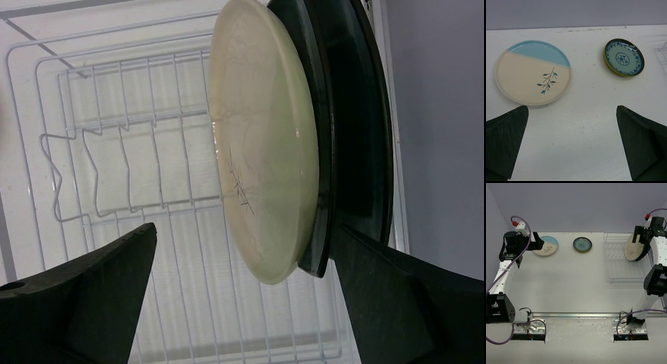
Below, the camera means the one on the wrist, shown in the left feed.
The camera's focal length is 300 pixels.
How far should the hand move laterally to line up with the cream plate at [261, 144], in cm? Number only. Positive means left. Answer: -1.3
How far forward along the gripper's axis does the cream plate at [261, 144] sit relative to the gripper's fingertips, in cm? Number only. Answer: 7.1
